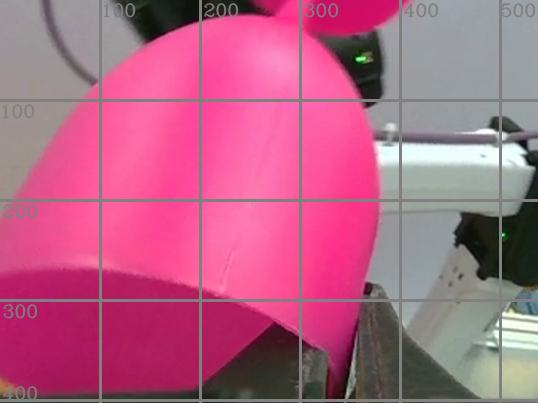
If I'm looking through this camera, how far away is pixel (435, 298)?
57.7 cm or so.
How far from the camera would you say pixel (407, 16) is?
Estimated at 73.7 cm.
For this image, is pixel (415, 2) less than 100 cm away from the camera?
Yes.
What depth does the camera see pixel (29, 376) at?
It's 12.2 cm away.
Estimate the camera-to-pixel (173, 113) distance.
It's about 11.6 cm away.
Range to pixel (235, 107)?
It's 12.0 cm away.
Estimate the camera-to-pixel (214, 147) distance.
It's about 11.1 cm away.
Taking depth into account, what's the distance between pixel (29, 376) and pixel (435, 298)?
Roughly 50.2 cm in a straight line.
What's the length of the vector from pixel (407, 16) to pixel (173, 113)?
Roughly 68.0 cm in a straight line.
